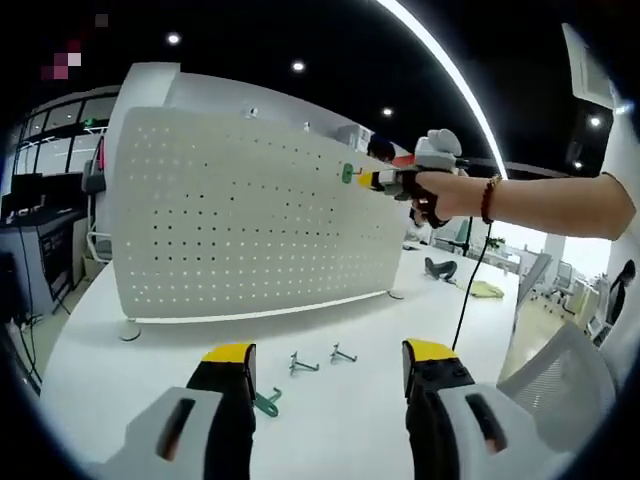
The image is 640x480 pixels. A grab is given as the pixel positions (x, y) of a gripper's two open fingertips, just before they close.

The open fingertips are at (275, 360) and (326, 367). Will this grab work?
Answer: Yes

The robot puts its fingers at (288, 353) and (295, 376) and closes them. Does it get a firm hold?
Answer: Yes

